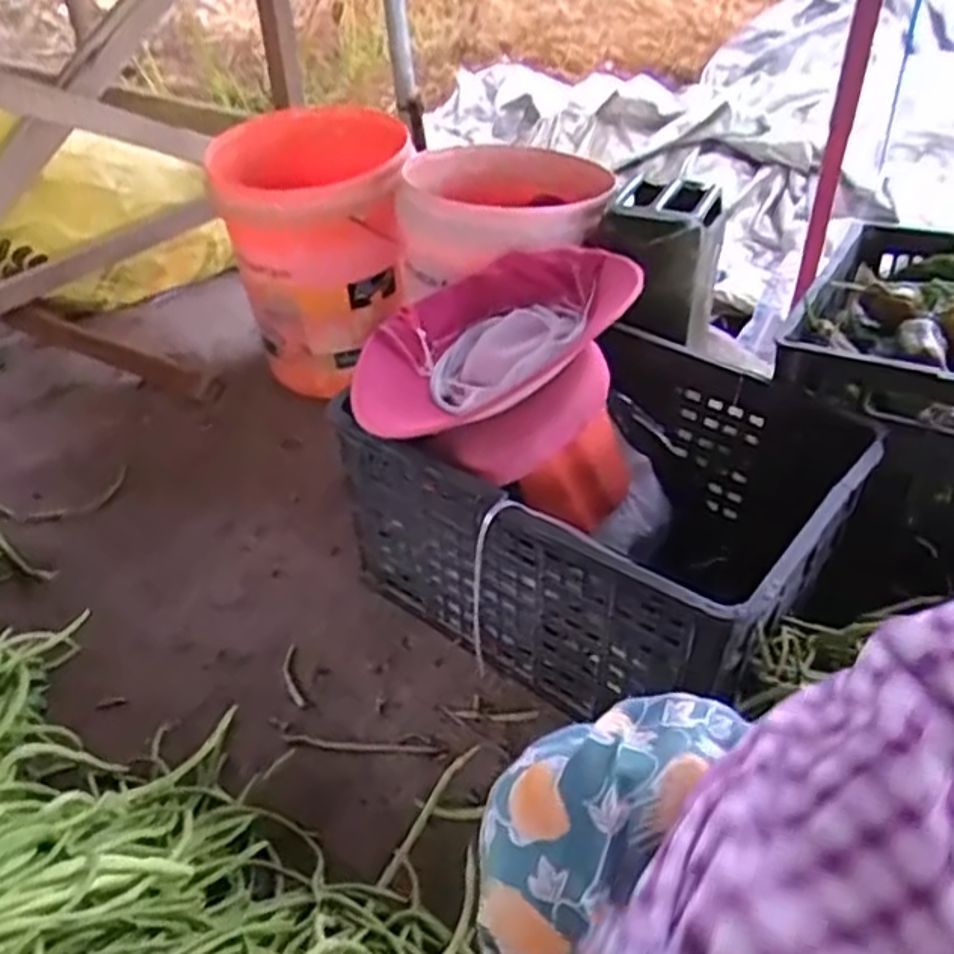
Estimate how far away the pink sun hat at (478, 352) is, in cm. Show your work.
Opposite edges: (351, 376), (610, 376)
True size ≈ 28.1 cm
Size in the image = 610 − 351 = 259 px
Focal length ≈ 870 px
Depth = focal length × true size / size in the image = 870 × 28.1 / 259 = 94.4 cm
